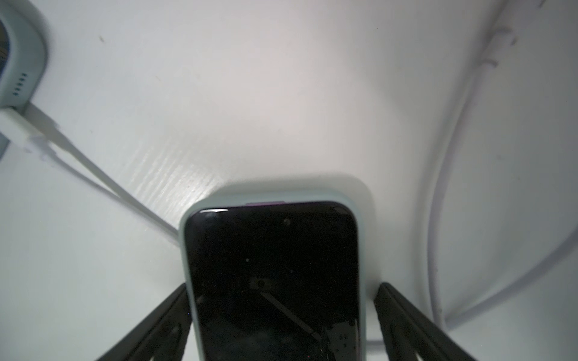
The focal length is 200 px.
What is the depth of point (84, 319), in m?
0.108
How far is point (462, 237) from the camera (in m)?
0.091
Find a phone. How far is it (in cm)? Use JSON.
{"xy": [271, 261], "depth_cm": 8.4}
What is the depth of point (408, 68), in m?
0.082
